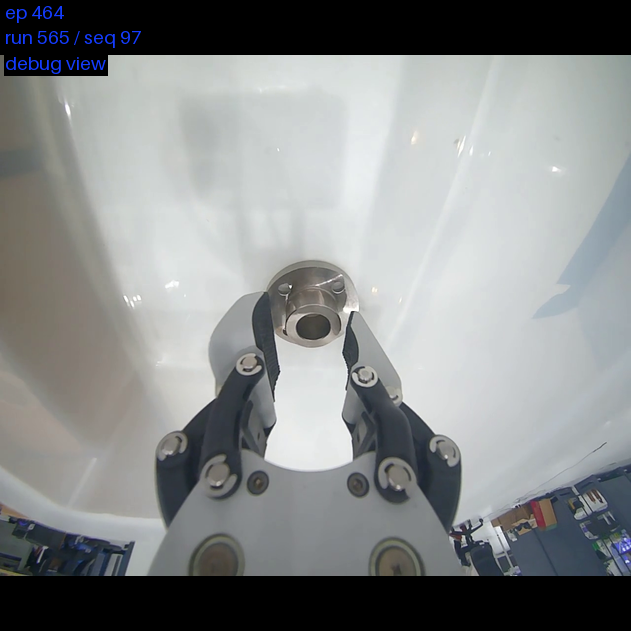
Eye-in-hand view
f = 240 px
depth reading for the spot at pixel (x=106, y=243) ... 5 inches
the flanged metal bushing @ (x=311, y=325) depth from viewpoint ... 5 inches
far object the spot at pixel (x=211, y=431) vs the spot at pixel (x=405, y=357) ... The spot at pixel (x=405, y=357)
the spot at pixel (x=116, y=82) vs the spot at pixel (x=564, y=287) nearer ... The spot at pixel (x=116, y=82)
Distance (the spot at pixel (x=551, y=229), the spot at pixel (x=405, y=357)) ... 5 inches
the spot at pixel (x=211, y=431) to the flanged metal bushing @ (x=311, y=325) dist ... 3 inches
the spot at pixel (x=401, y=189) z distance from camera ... 4 inches
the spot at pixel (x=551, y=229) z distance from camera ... 5 inches
